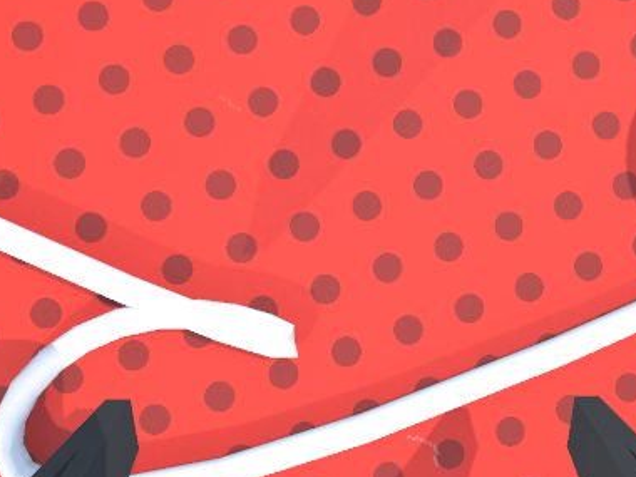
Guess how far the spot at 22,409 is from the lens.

10.6cm

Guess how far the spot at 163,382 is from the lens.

11.0cm

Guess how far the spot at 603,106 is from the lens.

10.8cm

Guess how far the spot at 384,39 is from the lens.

10.7cm

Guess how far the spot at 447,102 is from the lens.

10.8cm

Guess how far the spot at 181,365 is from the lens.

11.0cm

